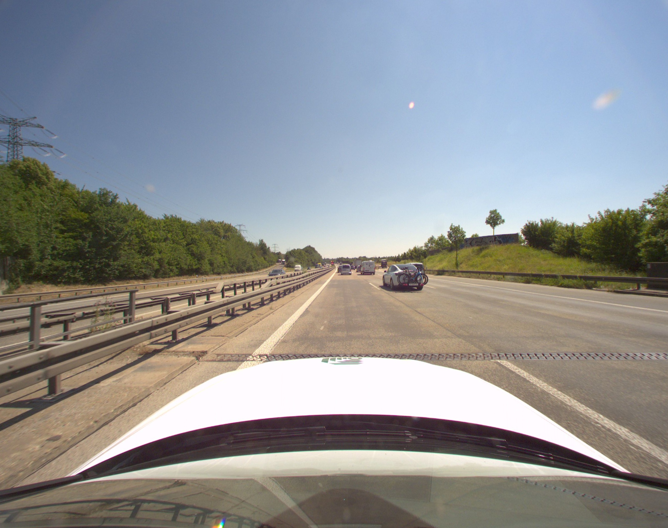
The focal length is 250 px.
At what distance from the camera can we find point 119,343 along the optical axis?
3326 mm

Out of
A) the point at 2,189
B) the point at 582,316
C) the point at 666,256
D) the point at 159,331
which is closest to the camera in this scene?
the point at 159,331

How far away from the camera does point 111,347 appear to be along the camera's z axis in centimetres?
318

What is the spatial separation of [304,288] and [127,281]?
28.9 metres

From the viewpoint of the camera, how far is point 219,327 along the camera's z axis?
609cm

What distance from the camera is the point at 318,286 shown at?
1961 centimetres

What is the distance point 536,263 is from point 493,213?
16615mm

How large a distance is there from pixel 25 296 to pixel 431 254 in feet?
246

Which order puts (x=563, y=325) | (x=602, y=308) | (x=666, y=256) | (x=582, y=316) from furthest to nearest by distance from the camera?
1. (x=666, y=256)
2. (x=602, y=308)
3. (x=582, y=316)
4. (x=563, y=325)

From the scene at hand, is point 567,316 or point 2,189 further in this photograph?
point 2,189

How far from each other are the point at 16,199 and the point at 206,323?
26808 millimetres

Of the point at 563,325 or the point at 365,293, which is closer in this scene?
the point at 563,325

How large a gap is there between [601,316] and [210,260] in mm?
65171

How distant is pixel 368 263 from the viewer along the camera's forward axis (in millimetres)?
40089

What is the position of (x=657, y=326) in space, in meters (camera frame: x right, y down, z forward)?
(7.35, 1.45, 5.77)

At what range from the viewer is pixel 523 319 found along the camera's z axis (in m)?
6.67

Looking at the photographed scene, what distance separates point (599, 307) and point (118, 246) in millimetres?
41921

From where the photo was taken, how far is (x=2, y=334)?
4.26 metres

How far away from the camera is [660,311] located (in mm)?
7633

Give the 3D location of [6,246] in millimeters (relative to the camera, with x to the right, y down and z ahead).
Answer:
(-25388, -1187, 19116)

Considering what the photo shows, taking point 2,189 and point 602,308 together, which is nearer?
point 602,308

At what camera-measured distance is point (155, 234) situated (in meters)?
38.0

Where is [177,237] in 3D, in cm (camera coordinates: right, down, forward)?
(-3072, -467, 4779)
